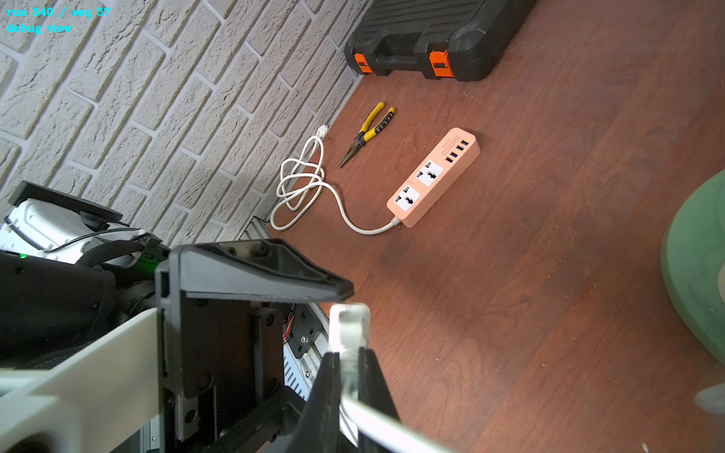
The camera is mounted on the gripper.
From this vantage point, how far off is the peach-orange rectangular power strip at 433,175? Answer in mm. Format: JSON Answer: {"value_mm": 399}
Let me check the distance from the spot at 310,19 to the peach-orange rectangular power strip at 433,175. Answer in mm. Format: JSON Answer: {"value_mm": 465}
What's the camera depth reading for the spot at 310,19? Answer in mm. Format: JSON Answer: {"value_mm": 582}
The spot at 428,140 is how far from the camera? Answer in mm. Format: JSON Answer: {"value_mm": 462}
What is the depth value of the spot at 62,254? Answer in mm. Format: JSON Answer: {"value_mm": 236}
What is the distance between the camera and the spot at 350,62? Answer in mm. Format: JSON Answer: {"value_mm": 624}
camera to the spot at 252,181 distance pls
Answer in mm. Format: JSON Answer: {"value_mm": 677}
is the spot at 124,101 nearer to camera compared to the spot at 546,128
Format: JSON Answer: {"value": false}
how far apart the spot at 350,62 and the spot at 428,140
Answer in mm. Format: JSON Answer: {"value_mm": 312}
